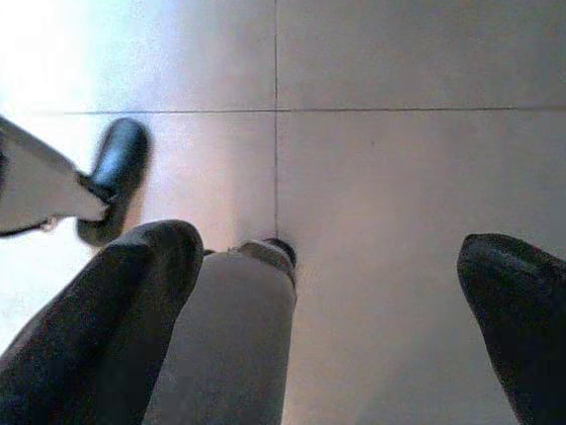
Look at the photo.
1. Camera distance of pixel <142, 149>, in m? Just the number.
0.61
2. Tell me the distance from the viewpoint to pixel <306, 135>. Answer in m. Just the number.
0.59
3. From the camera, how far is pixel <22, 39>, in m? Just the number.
0.60
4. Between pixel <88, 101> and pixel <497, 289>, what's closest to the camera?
pixel <497, 289>
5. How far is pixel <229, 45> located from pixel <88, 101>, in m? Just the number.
0.22
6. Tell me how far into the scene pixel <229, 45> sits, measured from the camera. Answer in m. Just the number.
0.59
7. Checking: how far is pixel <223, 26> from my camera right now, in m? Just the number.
0.60
